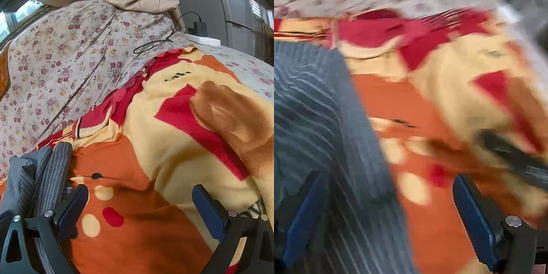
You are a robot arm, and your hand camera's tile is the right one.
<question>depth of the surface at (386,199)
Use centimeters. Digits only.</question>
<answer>17.4</answer>
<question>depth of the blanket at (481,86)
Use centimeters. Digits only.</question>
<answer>34.3</answer>
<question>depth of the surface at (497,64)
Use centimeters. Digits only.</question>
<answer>36.2</answer>
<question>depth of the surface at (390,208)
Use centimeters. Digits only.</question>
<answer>17.1</answer>
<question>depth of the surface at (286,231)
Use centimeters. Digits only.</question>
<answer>6.4</answer>
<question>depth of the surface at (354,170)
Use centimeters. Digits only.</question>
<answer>17.3</answer>
